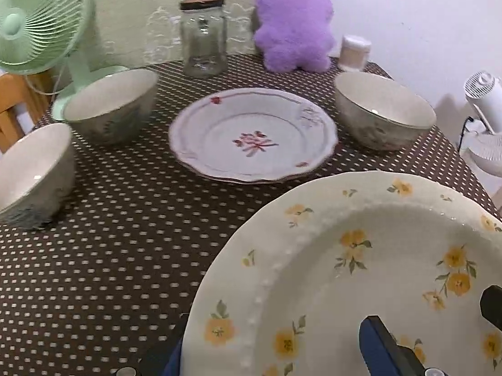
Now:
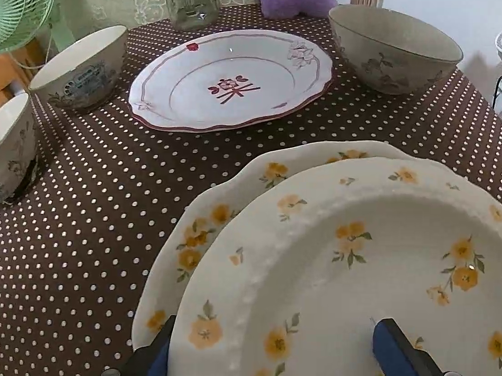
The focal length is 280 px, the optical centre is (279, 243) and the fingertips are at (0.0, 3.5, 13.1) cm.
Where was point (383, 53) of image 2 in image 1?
[377, 122]
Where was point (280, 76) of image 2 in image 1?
[293, 135]
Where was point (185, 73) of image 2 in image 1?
[211, 125]
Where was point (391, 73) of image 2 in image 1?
[383, 137]
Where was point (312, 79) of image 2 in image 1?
[322, 141]
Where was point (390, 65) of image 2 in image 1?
[382, 131]
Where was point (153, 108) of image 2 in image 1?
[196, 157]
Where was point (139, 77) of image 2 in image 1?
[174, 125]
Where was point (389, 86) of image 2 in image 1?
[379, 145]
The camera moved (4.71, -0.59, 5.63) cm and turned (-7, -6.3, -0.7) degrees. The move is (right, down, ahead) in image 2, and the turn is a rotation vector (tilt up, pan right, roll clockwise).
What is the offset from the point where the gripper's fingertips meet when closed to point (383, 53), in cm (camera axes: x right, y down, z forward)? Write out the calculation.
Same point in image 1: (377, 122)
Lens distortion: too large to triangulate
Depth ≈ 15.7 cm
Right of the camera ≈ 7.5 cm
Down from the camera ≈ -13.7 cm
From the fingertips = (right, down, depth) - fingertips = (7.5, -13.7, 15.7) - (0.0, 3.5, 13.1) = (7.5, -17.2, 2.6) cm
Would the fingertips close on that exact spot? no
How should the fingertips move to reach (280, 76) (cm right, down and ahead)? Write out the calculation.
Same point in image 1: (293, 135)
Lens distortion: large, but it mostly cancels out here
Corrected for the turn = (293, 135) rotated by (7, 6.3, 0.7) degrees = (328, 92)
Parallax in x = 328 - 280 = 48 px
Pixels from centre = 328 - 279 = 49 px
Depth = (focal length × move right - pixels from centre × move ahead) / parallax = (280 × 4.71 - 49 × 5.63) / 48 = (1318.8 - 275.87) / 48 = 1042.93 / 48 = 21.7 cm
Right of the camera ≈ 0.1 cm
Down from the camera ≈ -14.8 cm
From the fingertips = (right, down, depth) - fingertips = (0.1, -14.8, 21.7) - (0.0, 3.5, 13.1) = (0.1, -18.3, 8.6) cm
Would the fingertips close on that exact spot? no
